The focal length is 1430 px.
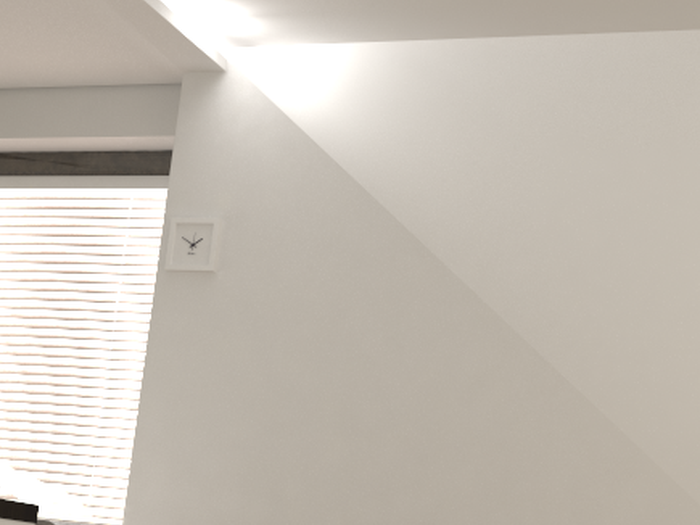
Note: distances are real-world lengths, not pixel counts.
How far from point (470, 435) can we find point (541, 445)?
0.22m

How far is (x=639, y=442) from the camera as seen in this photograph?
4.08 m

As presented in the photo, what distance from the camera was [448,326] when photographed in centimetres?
438

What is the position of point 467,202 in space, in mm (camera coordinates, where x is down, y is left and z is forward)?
(-186, -366, 4458)

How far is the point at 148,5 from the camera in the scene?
441 cm

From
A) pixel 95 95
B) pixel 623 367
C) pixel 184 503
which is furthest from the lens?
pixel 95 95

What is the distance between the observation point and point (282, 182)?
4711mm

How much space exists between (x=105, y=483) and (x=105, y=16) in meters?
1.62

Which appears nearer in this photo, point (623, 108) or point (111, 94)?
point (623, 108)

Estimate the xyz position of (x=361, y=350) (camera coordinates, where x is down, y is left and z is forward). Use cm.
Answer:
(28, -4, 446)

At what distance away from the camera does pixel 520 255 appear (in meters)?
4.35

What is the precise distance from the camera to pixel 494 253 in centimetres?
438

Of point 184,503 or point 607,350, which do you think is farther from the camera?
point 184,503

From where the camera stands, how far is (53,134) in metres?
5.22

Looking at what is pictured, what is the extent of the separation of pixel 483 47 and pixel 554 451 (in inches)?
51.7

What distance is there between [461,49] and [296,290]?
93 centimetres

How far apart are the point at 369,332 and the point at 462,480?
0.56 m

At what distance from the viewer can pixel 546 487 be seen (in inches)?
163

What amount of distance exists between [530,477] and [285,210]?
1.21m

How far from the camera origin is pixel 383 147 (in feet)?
15.1

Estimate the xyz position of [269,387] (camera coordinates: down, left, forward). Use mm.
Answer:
(399, 256, 4541)

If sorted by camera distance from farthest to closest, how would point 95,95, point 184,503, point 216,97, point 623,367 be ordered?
1. point 95,95
2. point 216,97
3. point 184,503
4. point 623,367

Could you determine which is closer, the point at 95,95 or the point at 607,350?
the point at 607,350
